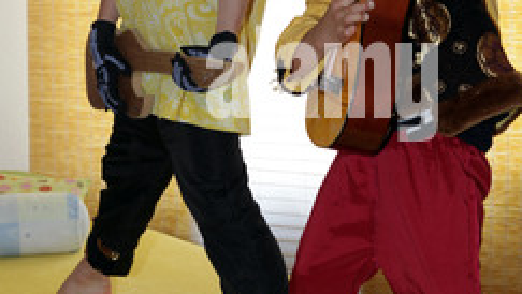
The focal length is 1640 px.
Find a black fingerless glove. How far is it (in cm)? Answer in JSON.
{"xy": [108, 63], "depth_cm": 288.8}
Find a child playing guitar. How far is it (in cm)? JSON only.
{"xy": [432, 168], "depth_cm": 260.8}
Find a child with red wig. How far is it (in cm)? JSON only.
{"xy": [187, 7], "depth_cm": 279.3}
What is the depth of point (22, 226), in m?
3.499
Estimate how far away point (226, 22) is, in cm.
271.8
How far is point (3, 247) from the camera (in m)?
3.523
